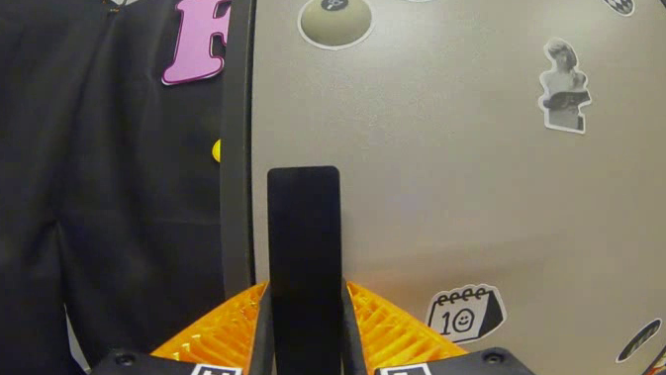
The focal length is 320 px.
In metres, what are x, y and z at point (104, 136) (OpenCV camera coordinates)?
(-0.588, -0.135, 0.677)

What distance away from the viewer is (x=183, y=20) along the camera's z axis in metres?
0.657

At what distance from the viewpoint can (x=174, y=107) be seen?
25.81 inches

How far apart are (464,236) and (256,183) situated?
0.111 meters

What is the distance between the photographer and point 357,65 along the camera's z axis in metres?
0.165

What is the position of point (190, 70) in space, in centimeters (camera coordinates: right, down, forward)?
(-32.2, -29.6, 63.6)

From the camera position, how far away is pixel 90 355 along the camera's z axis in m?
0.598

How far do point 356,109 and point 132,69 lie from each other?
828 mm

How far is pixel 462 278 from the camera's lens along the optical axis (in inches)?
5.97

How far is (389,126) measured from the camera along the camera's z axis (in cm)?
16.1

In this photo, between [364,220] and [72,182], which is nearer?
[364,220]

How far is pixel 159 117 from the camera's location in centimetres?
66.6

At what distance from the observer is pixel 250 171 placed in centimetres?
16.9

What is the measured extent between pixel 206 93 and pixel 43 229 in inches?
23.93

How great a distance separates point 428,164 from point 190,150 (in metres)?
0.598

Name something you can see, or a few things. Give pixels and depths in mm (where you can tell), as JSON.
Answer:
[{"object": "calendar", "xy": [464, 313]}, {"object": "bust", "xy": [563, 84]}, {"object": "pale shoe cabinet door", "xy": [484, 178], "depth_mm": 153}]

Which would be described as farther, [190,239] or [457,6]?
[190,239]
